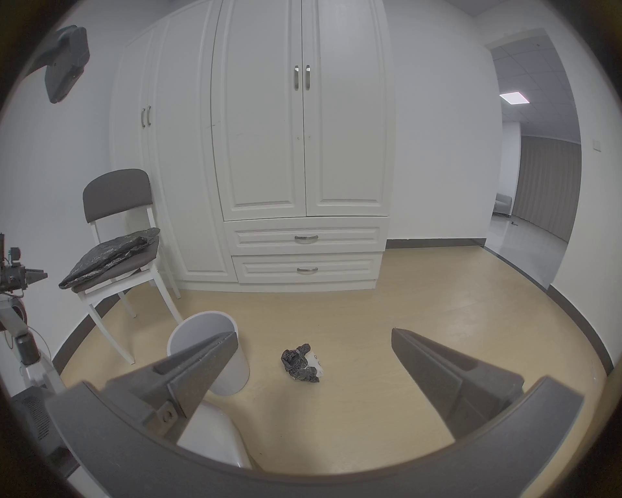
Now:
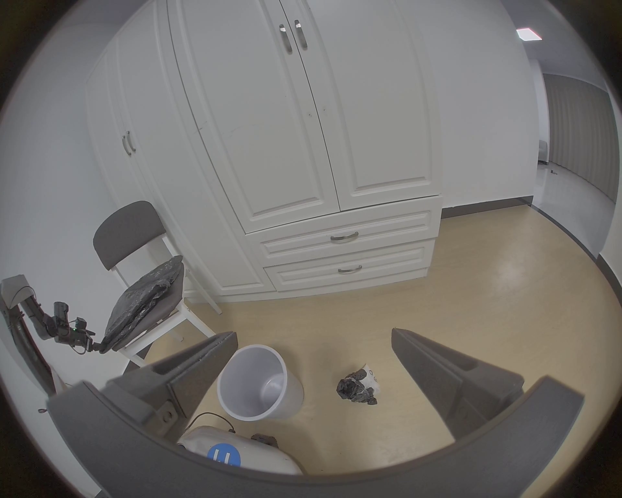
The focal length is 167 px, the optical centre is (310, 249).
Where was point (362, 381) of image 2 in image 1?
[306, 357]
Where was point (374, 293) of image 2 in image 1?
[327, 297]
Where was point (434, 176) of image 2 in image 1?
[384, 201]
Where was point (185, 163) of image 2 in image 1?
[191, 148]
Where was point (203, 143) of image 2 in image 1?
[212, 137]
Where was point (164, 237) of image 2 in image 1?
[149, 208]
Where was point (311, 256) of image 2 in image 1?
[276, 251]
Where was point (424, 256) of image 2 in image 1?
[373, 268]
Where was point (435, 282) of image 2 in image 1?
[382, 294]
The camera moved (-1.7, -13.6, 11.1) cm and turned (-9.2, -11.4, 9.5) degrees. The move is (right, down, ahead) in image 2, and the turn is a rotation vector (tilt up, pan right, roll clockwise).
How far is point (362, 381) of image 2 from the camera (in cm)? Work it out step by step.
Same point in image 1: (306, 357)
Lens distortion: too large to triangulate
Depth ≈ 41.0 cm
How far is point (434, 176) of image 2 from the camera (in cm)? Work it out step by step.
Same point in image 1: (384, 201)
Lens distortion: too large to triangulate
Depth ≈ 48.5 cm
